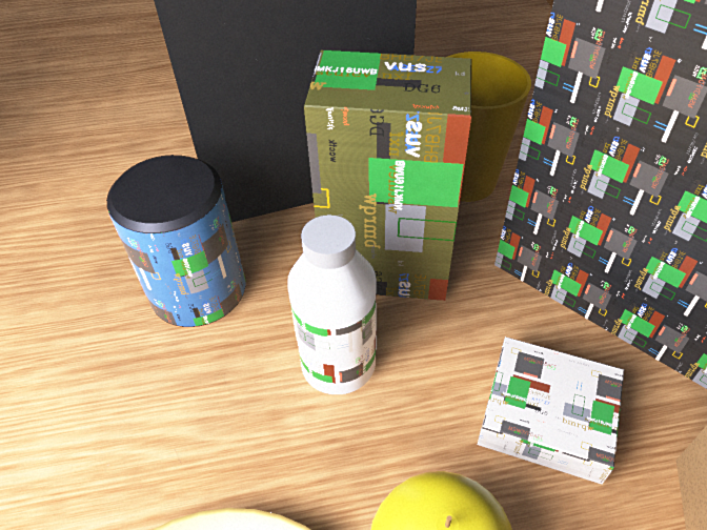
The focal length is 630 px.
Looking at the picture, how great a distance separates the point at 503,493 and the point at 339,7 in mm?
339

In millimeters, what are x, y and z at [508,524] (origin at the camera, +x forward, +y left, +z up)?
(323, -81, -135)

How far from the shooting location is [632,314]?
1.425 ft

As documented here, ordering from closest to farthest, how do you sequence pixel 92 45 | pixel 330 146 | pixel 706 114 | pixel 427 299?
1. pixel 706 114
2. pixel 330 146
3. pixel 427 299
4. pixel 92 45

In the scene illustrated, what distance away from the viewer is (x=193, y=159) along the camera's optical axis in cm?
43.2

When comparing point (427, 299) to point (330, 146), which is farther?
point (427, 299)

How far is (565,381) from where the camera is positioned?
1.329 ft

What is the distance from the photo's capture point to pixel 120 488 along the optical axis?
397mm

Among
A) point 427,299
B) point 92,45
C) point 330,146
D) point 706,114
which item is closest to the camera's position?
point 706,114

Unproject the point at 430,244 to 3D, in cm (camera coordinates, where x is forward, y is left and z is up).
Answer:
(43.8, -5.4, 1.4)

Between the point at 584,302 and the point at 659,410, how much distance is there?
9.0 cm

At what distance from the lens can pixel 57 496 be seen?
395mm

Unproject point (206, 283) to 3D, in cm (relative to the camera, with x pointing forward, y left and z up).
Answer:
(44.1, 10.2, -1.3)

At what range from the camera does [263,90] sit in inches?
18.18

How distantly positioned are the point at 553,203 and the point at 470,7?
17.95 inches

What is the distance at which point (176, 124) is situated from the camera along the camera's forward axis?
0.638 m

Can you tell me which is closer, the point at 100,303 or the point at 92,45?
the point at 100,303

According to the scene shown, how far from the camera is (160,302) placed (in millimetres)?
453

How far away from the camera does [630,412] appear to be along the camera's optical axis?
0.419 metres

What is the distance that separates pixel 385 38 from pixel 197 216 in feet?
0.634

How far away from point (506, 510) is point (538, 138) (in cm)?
23.4

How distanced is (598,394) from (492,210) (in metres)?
0.202
